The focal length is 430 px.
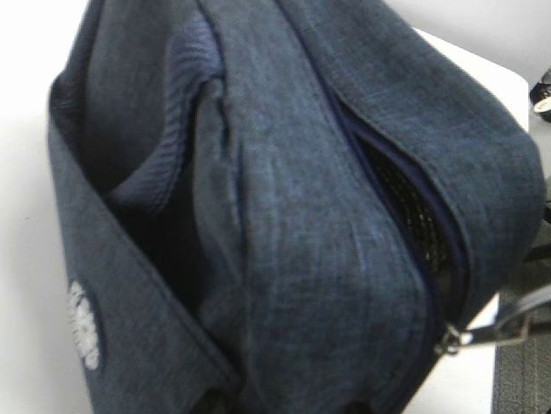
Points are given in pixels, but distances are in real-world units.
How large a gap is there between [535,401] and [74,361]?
1.16 m

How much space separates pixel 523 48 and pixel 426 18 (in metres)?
0.15

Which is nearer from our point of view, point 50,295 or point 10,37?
point 50,295

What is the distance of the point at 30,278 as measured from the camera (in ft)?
0.90

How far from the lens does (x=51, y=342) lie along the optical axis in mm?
253

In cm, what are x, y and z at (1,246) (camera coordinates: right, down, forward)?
(-17.8, 2.6, 28.2)

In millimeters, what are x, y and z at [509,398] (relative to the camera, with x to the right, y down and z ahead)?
(557, 455, 1042)

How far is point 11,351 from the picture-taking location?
0.809 feet

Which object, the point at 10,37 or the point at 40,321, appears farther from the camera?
the point at 10,37

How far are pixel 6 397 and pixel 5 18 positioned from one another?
0.36 metres

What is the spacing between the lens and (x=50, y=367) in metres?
0.24

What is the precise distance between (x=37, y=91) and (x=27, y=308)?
0.20 metres

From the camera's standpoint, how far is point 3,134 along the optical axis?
0.34 m

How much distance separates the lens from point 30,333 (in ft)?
0.83

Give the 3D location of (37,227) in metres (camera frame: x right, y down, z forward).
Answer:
(-0.162, 0.014, 0.295)

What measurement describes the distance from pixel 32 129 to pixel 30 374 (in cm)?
19.6

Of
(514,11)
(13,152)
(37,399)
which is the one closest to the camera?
(37,399)

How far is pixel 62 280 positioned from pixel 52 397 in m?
0.07

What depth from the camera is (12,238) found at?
28.8 centimetres

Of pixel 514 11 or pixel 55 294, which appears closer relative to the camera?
pixel 55 294

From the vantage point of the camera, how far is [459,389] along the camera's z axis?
301 millimetres

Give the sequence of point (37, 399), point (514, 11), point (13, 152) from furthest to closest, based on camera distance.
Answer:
point (514, 11) → point (13, 152) → point (37, 399)

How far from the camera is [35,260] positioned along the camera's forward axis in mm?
281
